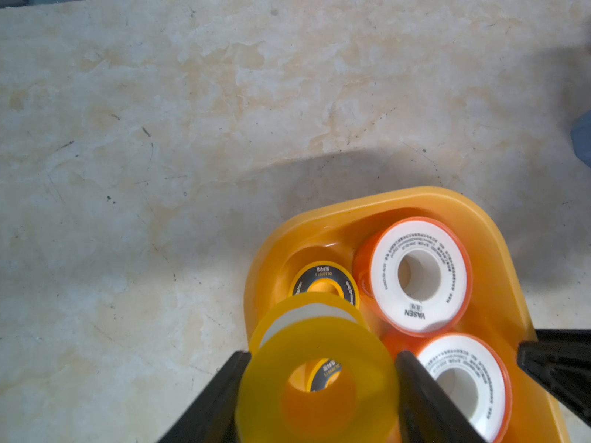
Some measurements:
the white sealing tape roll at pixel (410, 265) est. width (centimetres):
7.3
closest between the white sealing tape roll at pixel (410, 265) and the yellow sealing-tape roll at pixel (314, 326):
yellow sealing-tape roll
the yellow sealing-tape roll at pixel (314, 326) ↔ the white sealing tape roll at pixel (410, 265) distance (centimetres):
12.8
